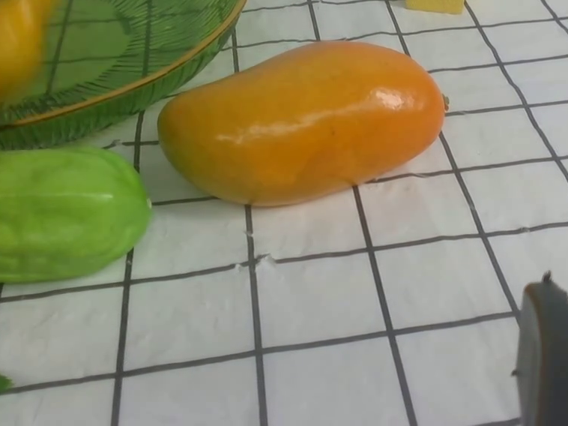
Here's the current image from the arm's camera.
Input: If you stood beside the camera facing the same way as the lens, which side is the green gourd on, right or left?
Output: left
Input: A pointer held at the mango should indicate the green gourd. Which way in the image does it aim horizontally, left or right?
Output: left
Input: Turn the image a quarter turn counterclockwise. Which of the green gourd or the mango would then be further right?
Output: the green gourd
